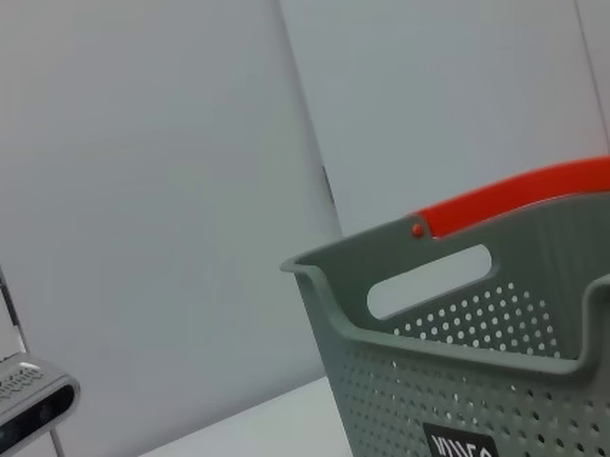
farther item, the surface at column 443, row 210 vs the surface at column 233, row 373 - The surface at column 233, row 373
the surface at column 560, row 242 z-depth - 65cm
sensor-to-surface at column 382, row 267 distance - 61cm
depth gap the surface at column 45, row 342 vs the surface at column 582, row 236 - 24cm
